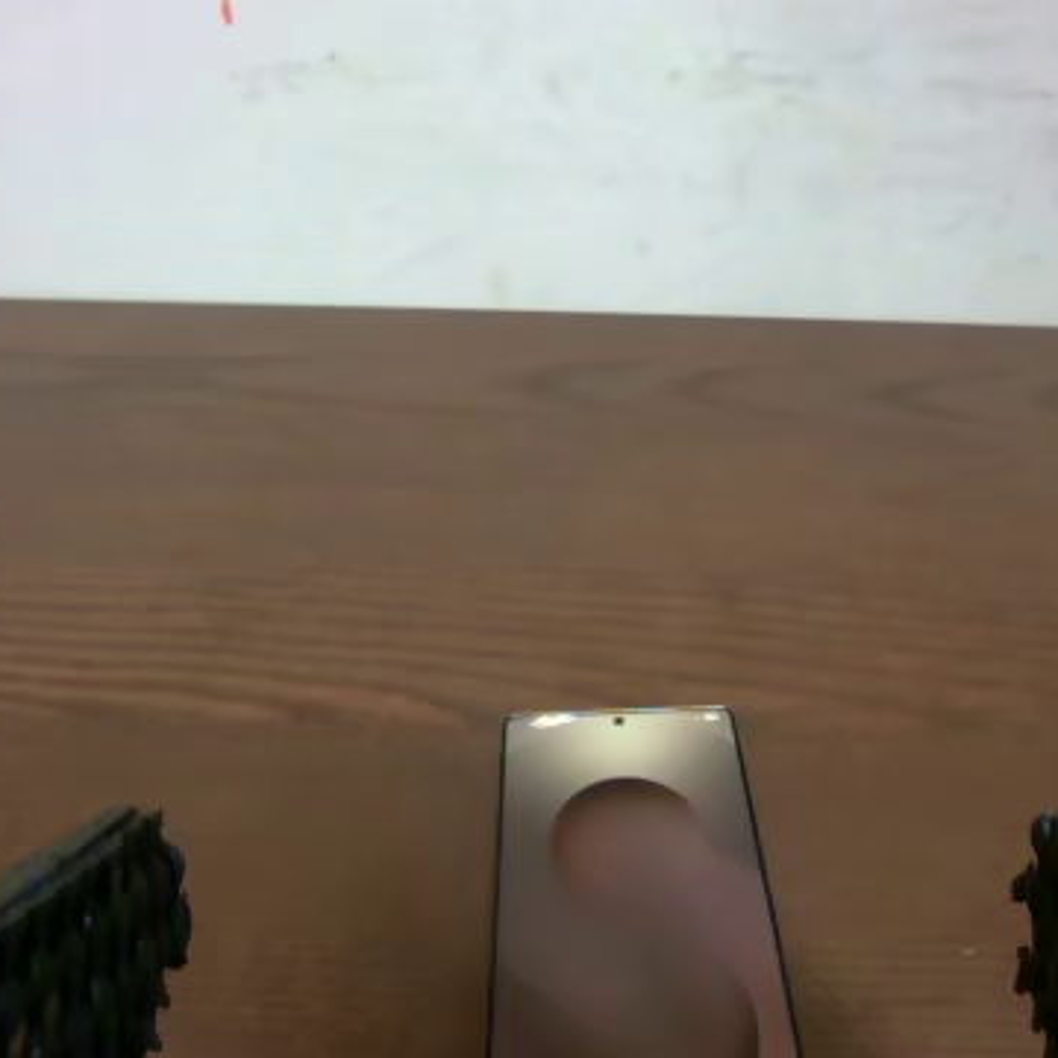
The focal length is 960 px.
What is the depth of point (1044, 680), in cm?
34.8
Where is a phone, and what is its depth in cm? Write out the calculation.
Location: (639, 971)
Edge pixels: (498, 883), (765, 883)
Size in the image = 765 - 498 = 267 px
Real size ≈ 7.7 cm
Depth = focal length * real size / size in the image = 960 * 7.7 / 267 = 27.7 cm
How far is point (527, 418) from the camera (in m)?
0.494
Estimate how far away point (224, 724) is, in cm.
31.7
